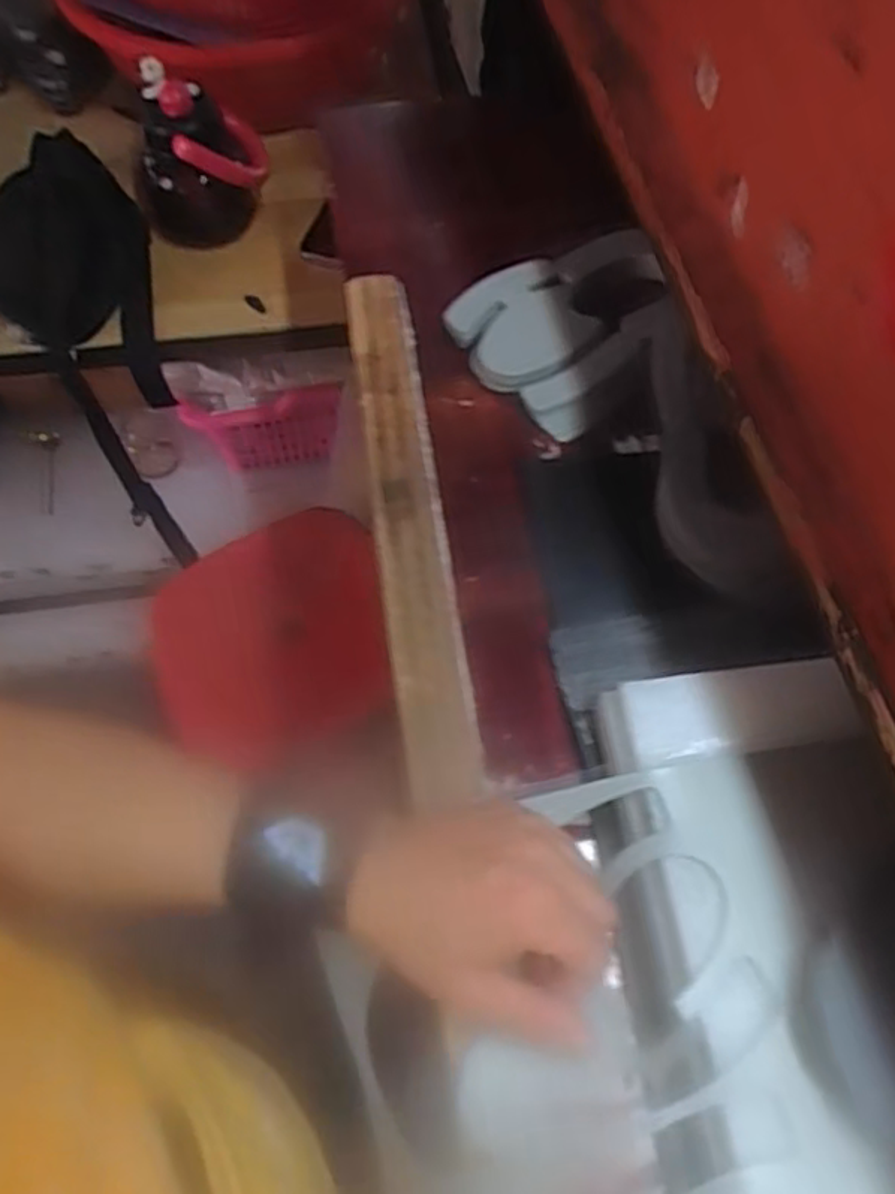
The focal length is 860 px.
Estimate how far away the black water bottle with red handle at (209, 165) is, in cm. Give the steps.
Opposite edges: (192, 81), (192, 249)
Real size ≈ 16.5 cm
Size in the image = 249 - 81 = 168 px
Depth = focal length × real size / size in the image = 860 × 16.5 / 168 = 84.5 cm
